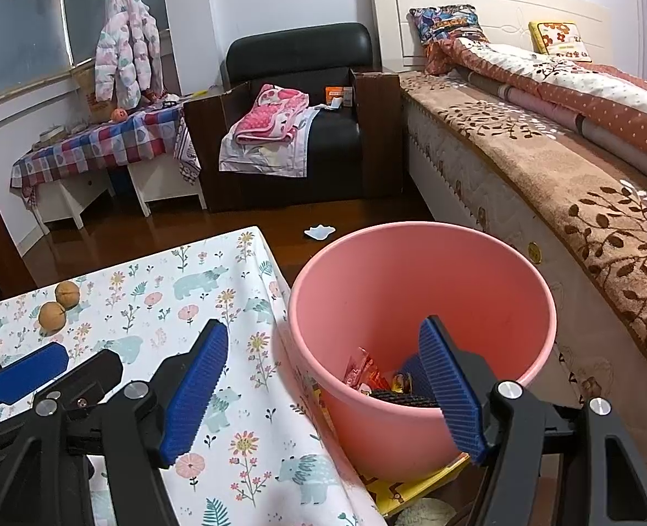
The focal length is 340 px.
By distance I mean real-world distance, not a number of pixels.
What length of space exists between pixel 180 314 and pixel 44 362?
194 mm

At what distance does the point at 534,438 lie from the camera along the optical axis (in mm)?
56

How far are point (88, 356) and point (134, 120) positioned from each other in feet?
4.588

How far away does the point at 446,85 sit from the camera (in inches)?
44.52

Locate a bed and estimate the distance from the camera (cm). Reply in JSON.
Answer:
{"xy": [596, 201], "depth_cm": 37.2}

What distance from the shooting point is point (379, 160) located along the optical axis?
135.8 cm

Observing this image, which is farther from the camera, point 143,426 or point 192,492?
point 192,492

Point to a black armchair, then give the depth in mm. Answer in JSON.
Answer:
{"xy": [305, 113], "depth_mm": 1367}

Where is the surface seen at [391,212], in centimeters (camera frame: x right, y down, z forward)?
(28.1, -20.7, 136.5)

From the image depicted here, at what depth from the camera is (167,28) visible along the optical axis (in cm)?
155.3

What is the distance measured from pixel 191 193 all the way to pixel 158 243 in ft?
1.016

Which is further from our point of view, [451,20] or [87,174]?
[87,174]

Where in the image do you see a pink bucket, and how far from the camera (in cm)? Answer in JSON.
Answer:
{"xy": [423, 289], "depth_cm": 37.7}

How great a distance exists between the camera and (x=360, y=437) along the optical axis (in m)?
0.247

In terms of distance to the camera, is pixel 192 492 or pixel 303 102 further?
pixel 303 102

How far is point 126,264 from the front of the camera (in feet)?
1.277

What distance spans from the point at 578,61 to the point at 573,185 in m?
1.739

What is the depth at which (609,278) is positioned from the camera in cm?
29.4

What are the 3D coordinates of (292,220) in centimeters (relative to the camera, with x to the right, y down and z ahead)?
(-12.9, -17.8, 141.4)

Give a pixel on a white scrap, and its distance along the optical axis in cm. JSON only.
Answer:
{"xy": [320, 231], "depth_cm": 131.9}

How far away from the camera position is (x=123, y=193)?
1.943 meters
